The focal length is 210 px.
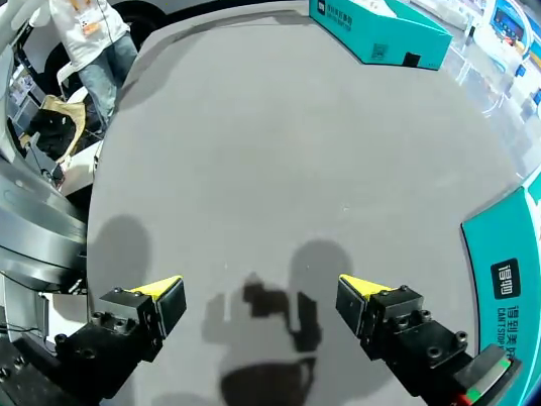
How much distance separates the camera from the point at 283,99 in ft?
1.143

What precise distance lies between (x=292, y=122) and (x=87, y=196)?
0.801m

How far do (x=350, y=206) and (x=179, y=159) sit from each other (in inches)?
10.46

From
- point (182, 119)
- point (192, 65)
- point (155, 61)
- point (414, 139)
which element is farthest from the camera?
point (155, 61)

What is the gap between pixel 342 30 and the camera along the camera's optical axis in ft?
1.304

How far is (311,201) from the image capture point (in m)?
0.273

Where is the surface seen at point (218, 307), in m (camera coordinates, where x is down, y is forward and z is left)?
(0.125, 0.229, 0.061)

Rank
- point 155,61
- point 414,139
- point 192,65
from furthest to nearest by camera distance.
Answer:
1. point 155,61
2. point 192,65
3. point 414,139

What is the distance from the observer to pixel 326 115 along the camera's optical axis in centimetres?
32.9

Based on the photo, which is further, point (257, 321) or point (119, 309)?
point (257, 321)

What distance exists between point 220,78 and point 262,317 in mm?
441

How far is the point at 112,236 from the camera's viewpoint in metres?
0.271

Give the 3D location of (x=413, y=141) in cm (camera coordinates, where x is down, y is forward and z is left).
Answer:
(-10.5, 30.1, -25.0)

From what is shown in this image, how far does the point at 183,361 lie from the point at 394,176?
1.271 feet

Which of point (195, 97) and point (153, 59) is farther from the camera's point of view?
point (153, 59)

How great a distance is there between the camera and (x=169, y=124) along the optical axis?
348mm

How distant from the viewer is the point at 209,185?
292 mm

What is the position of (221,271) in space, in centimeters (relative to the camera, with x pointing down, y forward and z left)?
(8.3, 24.7, 5.9)

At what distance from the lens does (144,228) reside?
0.896ft

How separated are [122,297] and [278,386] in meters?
0.229

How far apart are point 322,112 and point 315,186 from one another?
0.466 ft

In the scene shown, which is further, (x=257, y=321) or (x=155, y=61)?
(x=155, y=61)

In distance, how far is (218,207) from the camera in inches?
10.98
